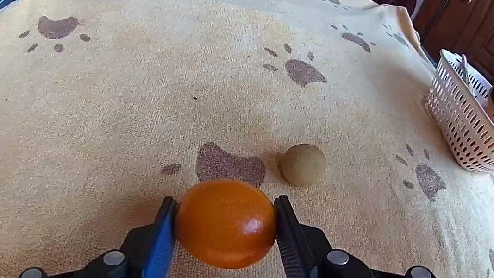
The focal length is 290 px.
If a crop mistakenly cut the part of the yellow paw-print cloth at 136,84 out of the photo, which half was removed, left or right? left
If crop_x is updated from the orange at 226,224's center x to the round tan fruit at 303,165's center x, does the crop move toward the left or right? right
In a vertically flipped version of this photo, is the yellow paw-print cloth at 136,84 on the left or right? left
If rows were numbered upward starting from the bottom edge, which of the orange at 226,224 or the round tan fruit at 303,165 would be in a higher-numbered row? the round tan fruit
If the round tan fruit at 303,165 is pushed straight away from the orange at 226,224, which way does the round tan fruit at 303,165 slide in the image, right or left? right
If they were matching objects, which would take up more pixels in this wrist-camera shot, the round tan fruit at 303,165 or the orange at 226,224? the orange
